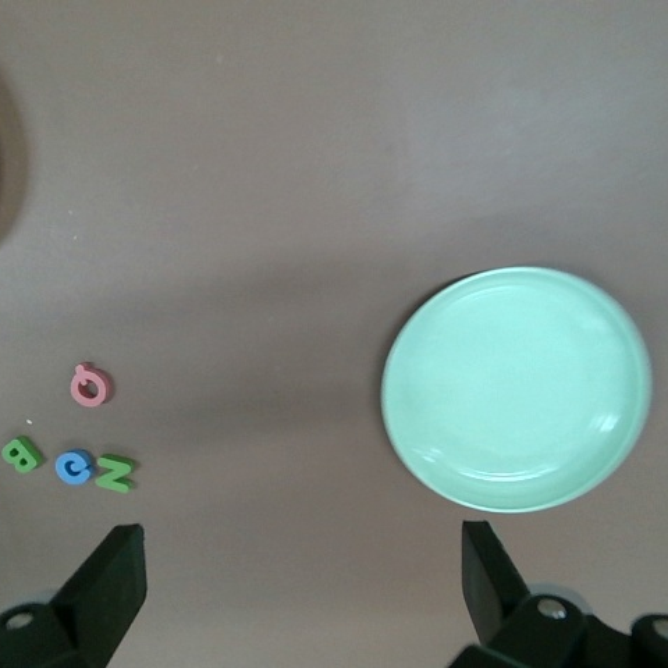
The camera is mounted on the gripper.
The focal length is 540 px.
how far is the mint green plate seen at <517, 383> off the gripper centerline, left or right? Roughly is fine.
right: 0.16 metres

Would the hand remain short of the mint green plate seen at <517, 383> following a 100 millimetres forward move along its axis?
yep

